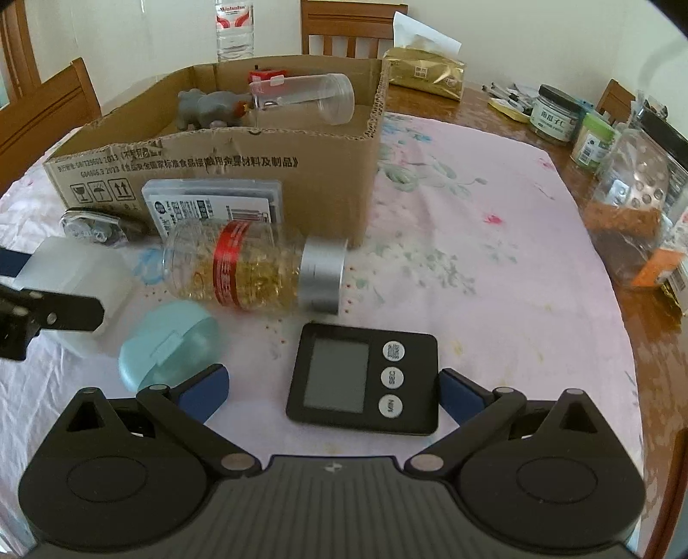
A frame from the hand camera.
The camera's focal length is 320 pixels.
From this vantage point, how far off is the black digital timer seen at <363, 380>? Around 14.1cm
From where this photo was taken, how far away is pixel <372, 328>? Around 16.7cm
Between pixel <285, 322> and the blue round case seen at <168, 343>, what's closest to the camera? The blue round case seen at <168, 343>
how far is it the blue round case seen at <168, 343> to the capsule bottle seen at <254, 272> Around 5.3cm
